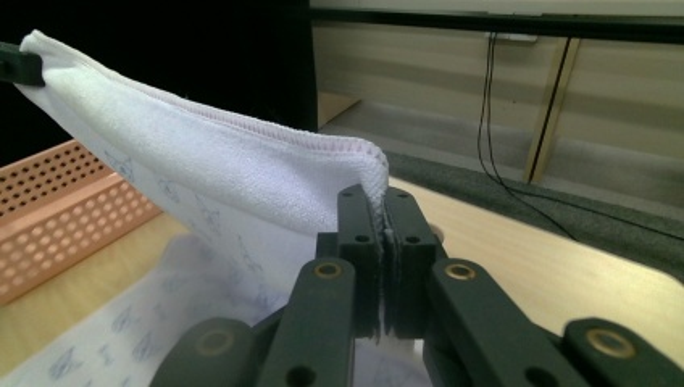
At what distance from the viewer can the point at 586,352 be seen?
0.169 feet

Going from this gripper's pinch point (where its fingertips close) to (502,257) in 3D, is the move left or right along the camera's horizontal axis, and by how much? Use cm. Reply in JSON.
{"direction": "right", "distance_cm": 17.2}

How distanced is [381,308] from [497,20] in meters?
1.035

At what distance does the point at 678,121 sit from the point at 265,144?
144.4cm

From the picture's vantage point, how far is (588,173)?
147.2 centimetres

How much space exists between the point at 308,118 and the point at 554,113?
963 mm

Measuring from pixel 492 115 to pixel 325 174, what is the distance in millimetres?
1463

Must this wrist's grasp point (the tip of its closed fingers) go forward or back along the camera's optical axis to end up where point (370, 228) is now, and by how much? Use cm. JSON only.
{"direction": "back", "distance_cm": 2.9}

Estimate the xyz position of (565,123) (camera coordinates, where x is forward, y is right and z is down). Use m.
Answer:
(1.265, 0.818, -0.258)

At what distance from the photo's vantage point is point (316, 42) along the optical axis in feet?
5.748

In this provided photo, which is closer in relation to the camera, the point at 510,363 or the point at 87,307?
the point at 510,363

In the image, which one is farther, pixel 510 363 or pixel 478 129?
pixel 478 129

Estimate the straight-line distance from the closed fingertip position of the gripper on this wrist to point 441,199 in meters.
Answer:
0.391

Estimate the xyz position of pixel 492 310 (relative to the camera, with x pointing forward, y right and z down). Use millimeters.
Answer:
(59, 26, 20)

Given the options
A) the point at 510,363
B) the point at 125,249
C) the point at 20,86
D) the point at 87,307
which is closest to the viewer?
the point at 510,363

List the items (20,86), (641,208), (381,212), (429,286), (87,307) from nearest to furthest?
(429,286)
(381,212)
(20,86)
(87,307)
(641,208)

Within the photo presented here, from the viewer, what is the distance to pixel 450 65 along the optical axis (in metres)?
1.406

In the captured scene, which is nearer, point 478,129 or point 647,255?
point 647,255

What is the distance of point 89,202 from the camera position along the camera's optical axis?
448 millimetres

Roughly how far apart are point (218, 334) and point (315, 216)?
8.4 cm

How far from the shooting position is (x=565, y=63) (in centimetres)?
116.1

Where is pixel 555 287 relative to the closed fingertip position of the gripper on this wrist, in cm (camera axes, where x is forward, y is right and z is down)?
(24.1, 20.9, 8.7)

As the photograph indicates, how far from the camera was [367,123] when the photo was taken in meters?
2.069

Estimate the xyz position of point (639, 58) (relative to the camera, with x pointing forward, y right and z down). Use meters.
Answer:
(1.052, 0.905, -0.410)

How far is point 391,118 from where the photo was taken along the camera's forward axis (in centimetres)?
207.4

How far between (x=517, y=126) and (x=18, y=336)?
1.508 m

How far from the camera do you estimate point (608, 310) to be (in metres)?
0.328
